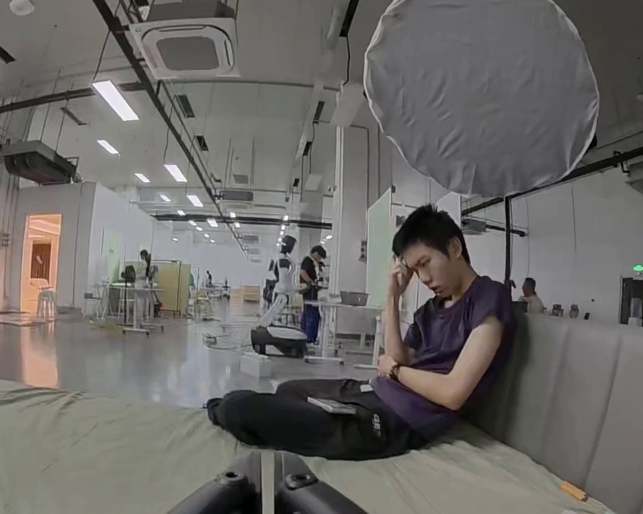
Depth reading at pixel <438, 319>?
A: 1.01m
B: 2.06m
A

Depth reading at pixel <100, 199>?
A: 2.18m
B: 6.20m
C: 1.29m
D: 3.68m
B

Depth reading at pixel <119, 177>?
A: 6.73m
B: 11.56m
A

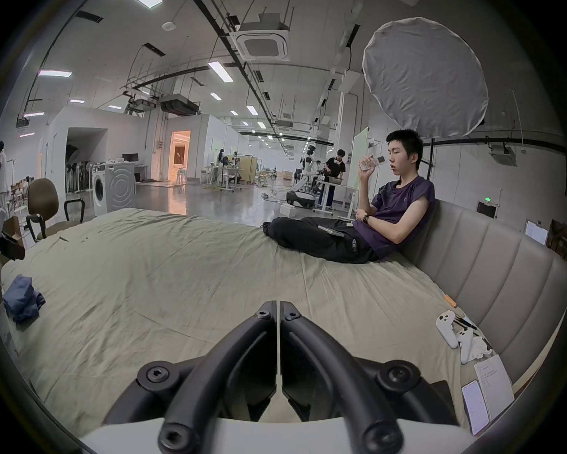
Depth reading at pixel <384, 294>?
A: 0.29m
B: 0.50m
B

Depth reading at pixel <370, 186>?
A: 1.82m
B: 0.97m
C: 3.42m
C

Depth reading at pixel <192, 137>?
A: 1.61m
B: 11.32m
C: 5.91m
D: 3.09m
C

